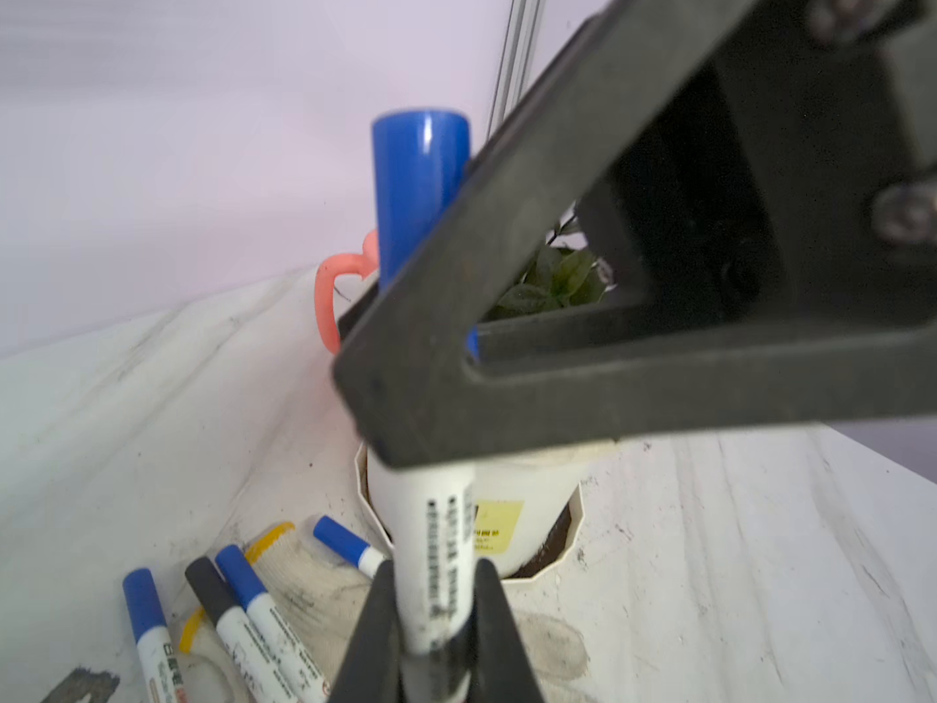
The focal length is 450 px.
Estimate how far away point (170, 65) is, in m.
0.35
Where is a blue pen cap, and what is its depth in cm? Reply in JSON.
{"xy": [343, 542], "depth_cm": 26.7}
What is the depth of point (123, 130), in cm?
34.8
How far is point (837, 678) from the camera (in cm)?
26.8
